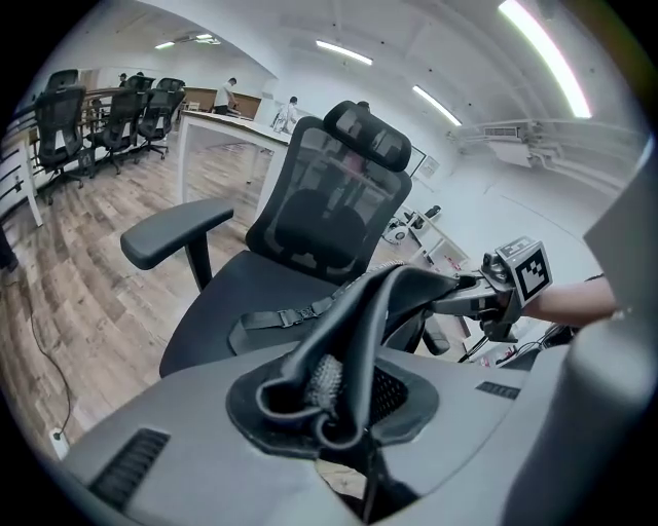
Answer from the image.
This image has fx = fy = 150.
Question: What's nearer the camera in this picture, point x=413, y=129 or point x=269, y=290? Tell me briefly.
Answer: That would be point x=269, y=290.

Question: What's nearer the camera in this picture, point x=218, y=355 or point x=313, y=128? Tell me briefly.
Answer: That would be point x=218, y=355.

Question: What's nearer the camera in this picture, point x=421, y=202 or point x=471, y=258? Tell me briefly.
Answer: That would be point x=471, y=258.

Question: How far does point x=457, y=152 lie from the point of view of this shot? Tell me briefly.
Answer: Point x=457, y=152 sits about 340 cm away.

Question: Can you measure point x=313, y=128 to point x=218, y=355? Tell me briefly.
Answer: Roughly 74 cm in a straight line.

